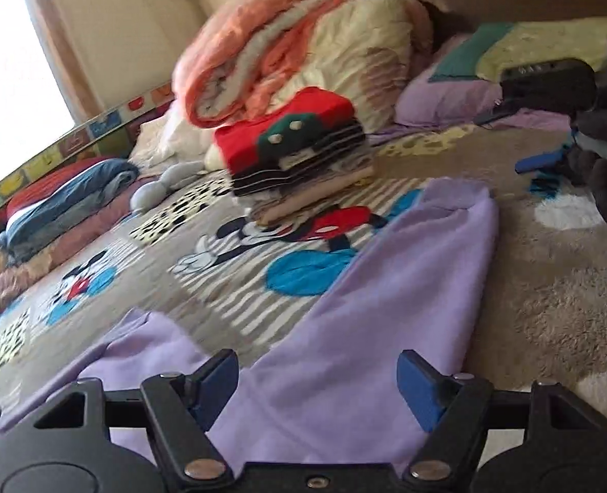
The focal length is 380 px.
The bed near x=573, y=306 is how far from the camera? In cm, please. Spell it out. twenty centimetres
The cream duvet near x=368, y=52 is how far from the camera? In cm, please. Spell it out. seventy-three centimetres
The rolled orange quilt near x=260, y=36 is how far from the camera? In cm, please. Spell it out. eighty-three centimetres
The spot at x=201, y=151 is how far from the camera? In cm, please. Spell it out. one hundred twenty-four centimetres
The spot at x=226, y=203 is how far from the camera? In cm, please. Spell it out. seventy centimetres
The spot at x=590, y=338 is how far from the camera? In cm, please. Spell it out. seventeen centimetres
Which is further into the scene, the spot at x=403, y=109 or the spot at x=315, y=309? the spot at x=403, y=109
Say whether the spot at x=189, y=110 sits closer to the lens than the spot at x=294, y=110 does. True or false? false
